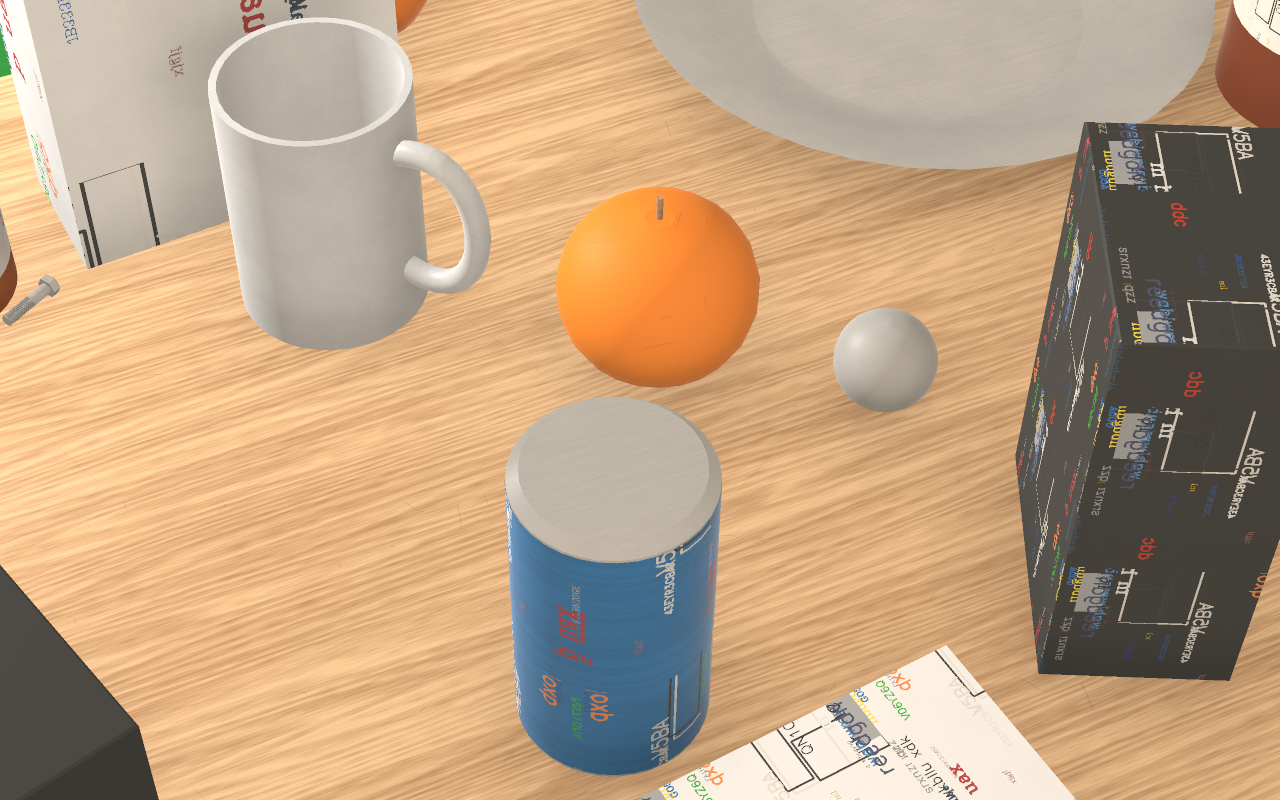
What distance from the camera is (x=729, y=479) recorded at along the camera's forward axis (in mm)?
824

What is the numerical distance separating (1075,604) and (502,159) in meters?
0.341

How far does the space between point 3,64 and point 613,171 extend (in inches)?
19.22

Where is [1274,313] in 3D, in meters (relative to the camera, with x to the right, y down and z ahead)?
(0.188, -0.026, 0.653)

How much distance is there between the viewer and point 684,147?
0.953 metres

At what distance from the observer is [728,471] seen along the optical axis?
2.712 feet

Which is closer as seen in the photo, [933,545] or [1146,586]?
[1146,586]

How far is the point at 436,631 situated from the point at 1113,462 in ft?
0.804

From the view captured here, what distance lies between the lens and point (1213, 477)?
2.249ft

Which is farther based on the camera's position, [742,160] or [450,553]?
[742,160]

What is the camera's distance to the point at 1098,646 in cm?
75.1

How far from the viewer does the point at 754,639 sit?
30.46 inches

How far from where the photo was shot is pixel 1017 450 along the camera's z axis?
82.7 centimetres

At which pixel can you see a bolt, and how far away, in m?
(32, 299), 0.877 m

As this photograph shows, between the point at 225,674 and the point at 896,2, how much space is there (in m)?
0.461

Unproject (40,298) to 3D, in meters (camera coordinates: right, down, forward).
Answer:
(-0.240, -0.041, 0.879)

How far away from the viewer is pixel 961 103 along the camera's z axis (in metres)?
0.969

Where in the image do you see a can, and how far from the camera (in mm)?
[613, 582], 653 mm

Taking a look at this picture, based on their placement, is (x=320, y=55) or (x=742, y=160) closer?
(x=320, y=55)
